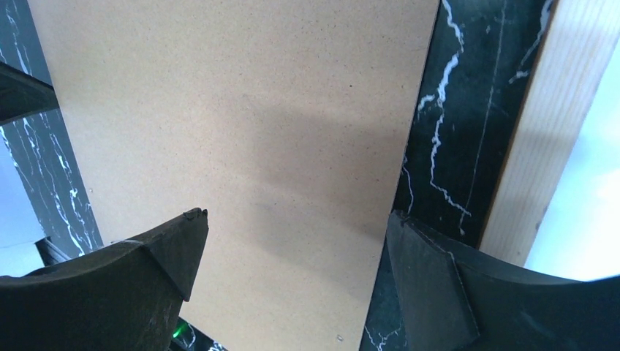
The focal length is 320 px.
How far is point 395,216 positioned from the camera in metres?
0.134

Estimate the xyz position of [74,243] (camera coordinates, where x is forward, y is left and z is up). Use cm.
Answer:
(43.0, 32.4, -8.8)

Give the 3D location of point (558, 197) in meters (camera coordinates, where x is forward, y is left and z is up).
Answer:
(0.111, -0.088, -0.007)

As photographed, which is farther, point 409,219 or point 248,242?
point 248,242

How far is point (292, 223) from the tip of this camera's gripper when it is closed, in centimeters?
4.0

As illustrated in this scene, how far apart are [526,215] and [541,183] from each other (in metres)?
0.013

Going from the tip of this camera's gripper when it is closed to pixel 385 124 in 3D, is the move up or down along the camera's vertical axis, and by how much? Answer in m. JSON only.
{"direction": "up", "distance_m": 0.041}

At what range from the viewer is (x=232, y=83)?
0.563 ft

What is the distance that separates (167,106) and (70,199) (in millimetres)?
262

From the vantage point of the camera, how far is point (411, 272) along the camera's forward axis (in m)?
0.112

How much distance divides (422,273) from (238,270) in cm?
16.6

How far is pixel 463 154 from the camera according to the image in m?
0.124

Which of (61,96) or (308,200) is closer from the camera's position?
(308,200)

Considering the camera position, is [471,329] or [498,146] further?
[498,146]

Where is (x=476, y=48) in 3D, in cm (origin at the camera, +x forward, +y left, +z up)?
(10.9, -5.7, 4.5)

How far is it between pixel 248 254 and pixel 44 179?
1.122 ft

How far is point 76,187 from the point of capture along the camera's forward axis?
0.348 m

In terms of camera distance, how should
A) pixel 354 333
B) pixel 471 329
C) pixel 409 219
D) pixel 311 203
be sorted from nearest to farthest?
pixel 471 329
pixel 409 219
pixel 311 203
pixel 354 333

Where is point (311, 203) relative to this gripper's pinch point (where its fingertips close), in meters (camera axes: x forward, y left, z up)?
(0.026, -0.008, 0.004)

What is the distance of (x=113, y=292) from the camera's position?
0.078 meters

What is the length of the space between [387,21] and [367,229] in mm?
95

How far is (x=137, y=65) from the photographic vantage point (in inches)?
8.23

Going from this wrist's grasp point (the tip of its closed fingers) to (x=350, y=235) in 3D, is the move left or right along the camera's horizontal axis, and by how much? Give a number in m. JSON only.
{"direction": "right", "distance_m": 0.029}

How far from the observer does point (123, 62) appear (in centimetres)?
21.6

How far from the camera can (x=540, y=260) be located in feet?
0.399

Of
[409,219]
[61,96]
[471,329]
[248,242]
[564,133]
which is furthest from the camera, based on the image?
[61,96]

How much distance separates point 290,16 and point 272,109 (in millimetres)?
45
